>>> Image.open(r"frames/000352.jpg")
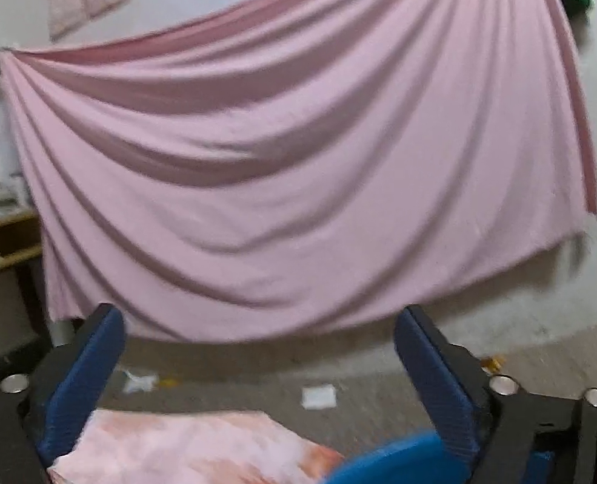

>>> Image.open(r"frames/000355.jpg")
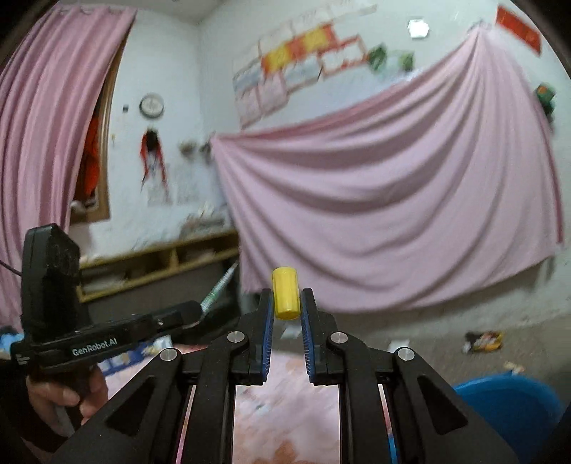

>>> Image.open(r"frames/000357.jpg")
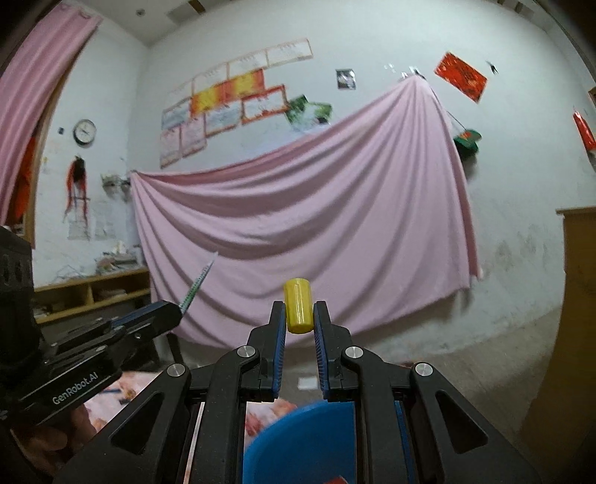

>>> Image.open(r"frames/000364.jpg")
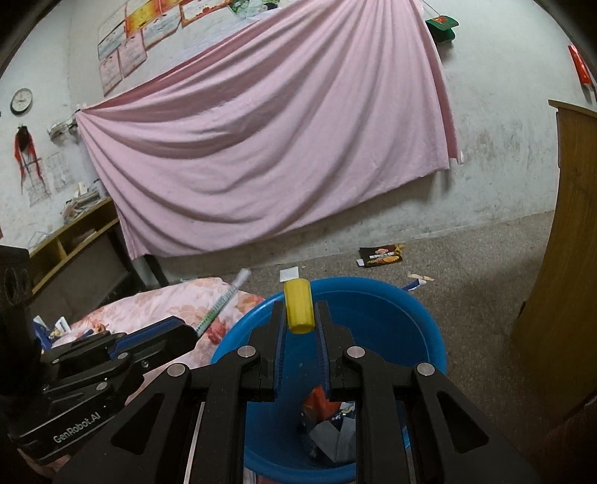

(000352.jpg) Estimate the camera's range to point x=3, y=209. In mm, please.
998 mm from the camera.
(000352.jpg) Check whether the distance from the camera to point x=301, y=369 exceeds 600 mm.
Yes.
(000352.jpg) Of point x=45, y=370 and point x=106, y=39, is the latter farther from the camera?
Yes.
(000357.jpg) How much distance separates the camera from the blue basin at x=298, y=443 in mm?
I'd estimate 279 mm.
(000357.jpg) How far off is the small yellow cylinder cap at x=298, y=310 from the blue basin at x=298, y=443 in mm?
About 337 mm, straight-line.
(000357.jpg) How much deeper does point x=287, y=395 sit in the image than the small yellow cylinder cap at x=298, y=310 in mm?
829 mm, approximately.
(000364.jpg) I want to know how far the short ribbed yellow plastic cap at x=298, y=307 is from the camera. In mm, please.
Roughly 116 mm.
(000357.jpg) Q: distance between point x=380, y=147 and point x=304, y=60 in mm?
Roughly 759 mm in a straight line.
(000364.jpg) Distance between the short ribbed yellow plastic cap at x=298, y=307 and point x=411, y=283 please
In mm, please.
Best guess: 883 mm.
